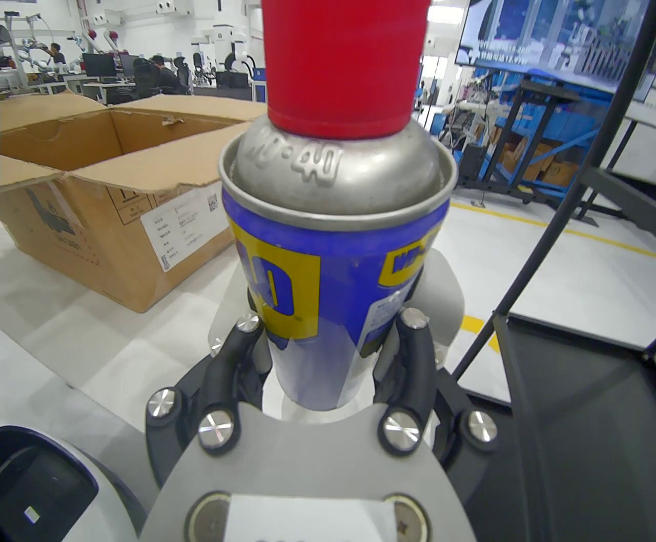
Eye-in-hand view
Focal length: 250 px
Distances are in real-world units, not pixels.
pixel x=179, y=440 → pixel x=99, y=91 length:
5.55 m
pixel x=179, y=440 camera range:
0.06 m
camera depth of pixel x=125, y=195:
0.21 m
